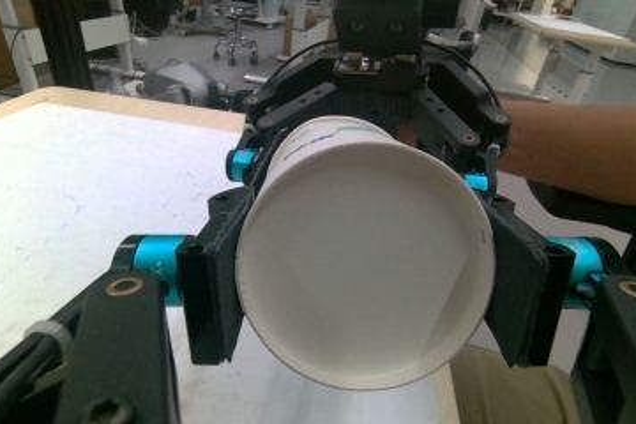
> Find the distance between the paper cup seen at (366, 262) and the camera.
82 millimetres
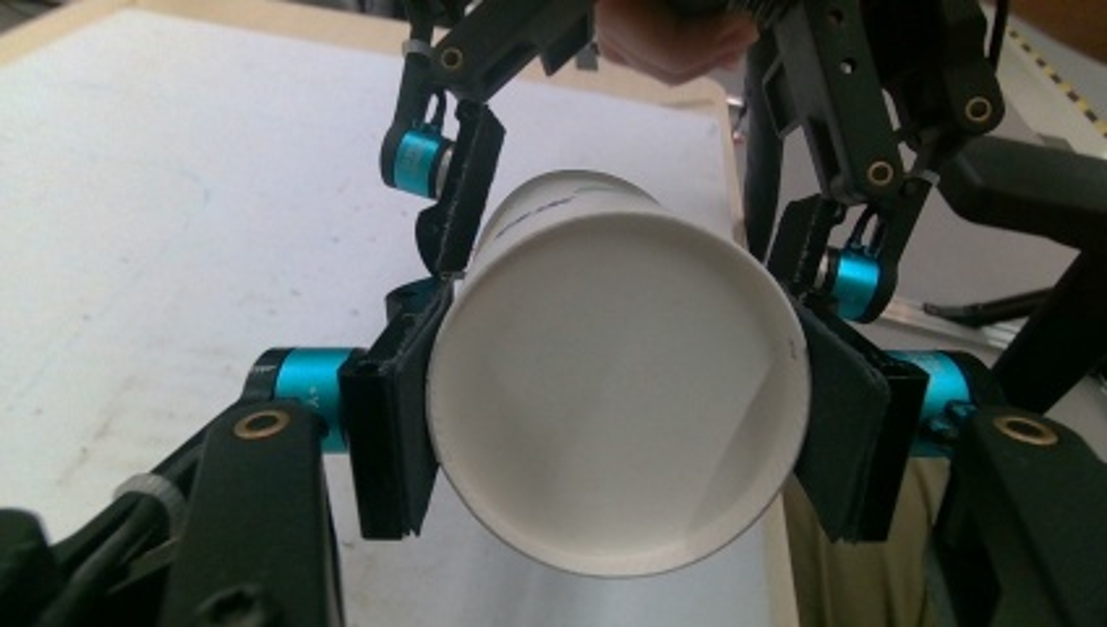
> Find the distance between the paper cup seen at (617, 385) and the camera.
83 millimetres
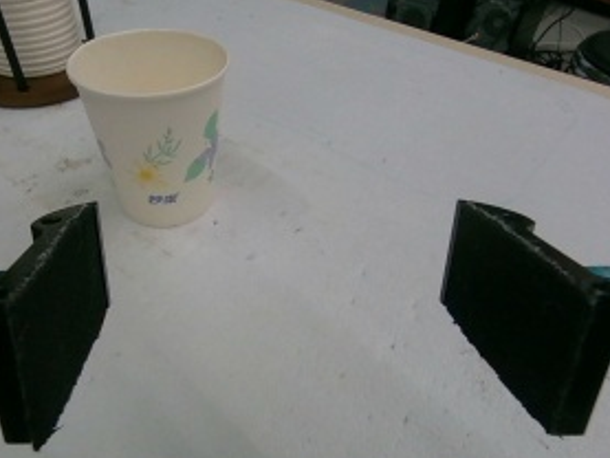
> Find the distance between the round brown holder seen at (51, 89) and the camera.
346 millimetres
